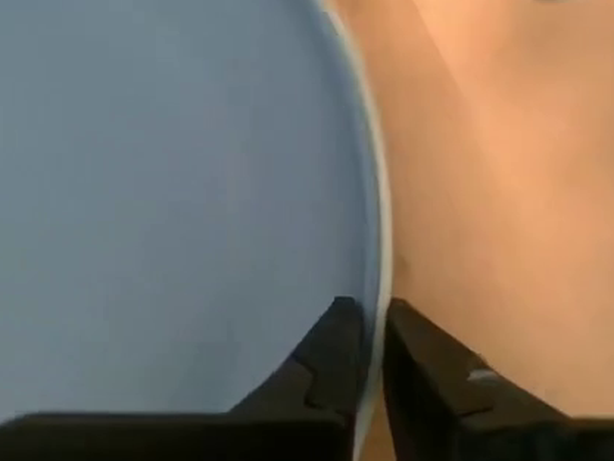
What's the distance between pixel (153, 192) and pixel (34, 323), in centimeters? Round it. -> 5 cm.
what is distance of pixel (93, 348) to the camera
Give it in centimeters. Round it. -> 14 cm.
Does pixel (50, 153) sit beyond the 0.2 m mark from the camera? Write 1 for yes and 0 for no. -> 0
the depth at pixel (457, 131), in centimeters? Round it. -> 13 cm.
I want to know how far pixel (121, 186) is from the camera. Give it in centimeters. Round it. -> 14 cm.
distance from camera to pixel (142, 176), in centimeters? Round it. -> 14 cm.
